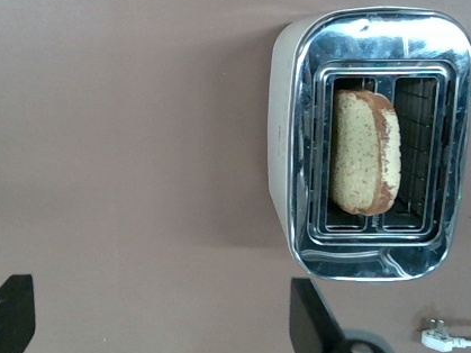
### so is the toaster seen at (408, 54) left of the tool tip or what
No

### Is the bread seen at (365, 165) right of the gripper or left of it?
Right

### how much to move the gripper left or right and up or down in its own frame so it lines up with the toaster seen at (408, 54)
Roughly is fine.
7 in right; 4 in up

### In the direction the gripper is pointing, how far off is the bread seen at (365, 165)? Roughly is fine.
7 in

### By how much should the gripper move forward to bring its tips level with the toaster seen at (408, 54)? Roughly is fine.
8 in

